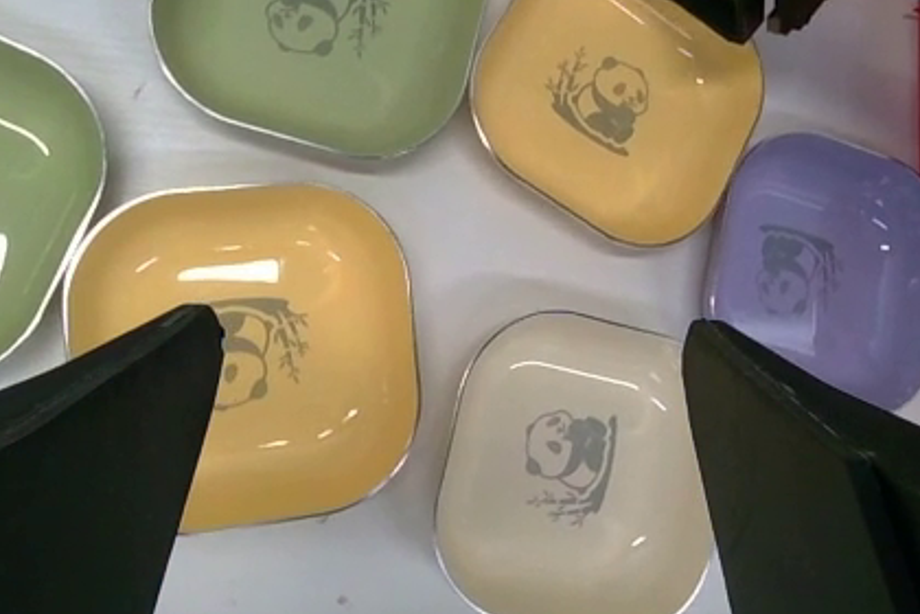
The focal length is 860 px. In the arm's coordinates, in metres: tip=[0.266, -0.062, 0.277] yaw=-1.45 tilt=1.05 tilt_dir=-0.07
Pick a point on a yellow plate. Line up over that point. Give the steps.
Yellow plate: at (253, 347)
Going straight down, the gripper lands at: (294, 344)
Gap right in the picture ≈ -0.019 m
Gap up in the picture ≈ -0.002 m
Picture right, in the arm's axes = (cos(yaw), sin(yaw)) = (cos(-1.45), sin(-1.45)) = (0.121, -0.993)
Picture up, in the arm's axes = (-sin(yaw), cos(yaw)) = (0.993, 0.121)
Move = gap right × picture right + gap up × picture up = -0.019 × (0.121, -0.993) + (-0.002) × (0.993, 0.121) = (-0.004, 0.019) m
Goal = tip + move = (0.266, -0.062) + (-0.004, 0.019) = (0.262, -0.043) m
Length of the move = √((-0.004)² + 0.019²) = 0.019 m
Lined up to begin with (within 0.02 m)? 0.019 < 0.02, so yes
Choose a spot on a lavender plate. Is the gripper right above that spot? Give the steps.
Lavender plate: at (829, 266)
Going straight down, the gripper lands at: (294, 344)
Gap right in the picture ≈ 0.297 m
Gap up in the picture ≈ 0.047 m
Picture right, in the arm's axes = (cos(yaw), sin(yaw)) = (cos(-1.45), sin(-1.45)) = (0.121, -0.993)
Picture up, in the arm's axes = (-sin(yaw), cos(yaw)) = (0.993, 0.121)
Move = gap right × picture right + gap up × picture up = 0.297 × (0.121, -0.993) + 0.047 × (0.993, 0.121) = (0.083, -0.289) m
Goal = tip + move = (0.266, -0.062) + (0.083, -0.289) = (0.349, -0.351) m
Length of the move = √(0.083² + (-0.289)²) = 0.301 m
Lined up (within 0.02 m)? 0.301 ≥ 0.02, so no
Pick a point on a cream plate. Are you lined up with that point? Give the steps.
Cream plate: at (581, 468)
Going straight down, the gripper lands at: (294, 344)
Gap right in the picture ≈ 0.145 m
Gap up in the picture ≈ -0.061 m
Picture right, in the arm's axes = (cos(yaw), sin(yaw)) = (cos(-1.45), sin(-1.45)) = (0.121, -0.993)
Picture up, in the arm's axes = (-sin(yaw), cos(yaw)) = (0.993, 0.121)
Move = gap right × picture right + gap up × picture up = 0.145 × (0.121, -0.993) + (-0.061) × (0.993, 0.121) = (-0.043, -0.151) m
Goal = tip + move = (0.266, -0.062) + (-0.043, -0.151) = (0.223, -0.213) m
Length of the move = √((-0.043)² + (-0.151)²) = 0.157 m
Lined up (within 0.02 m)? 0.157 ≥ 0.02, so no
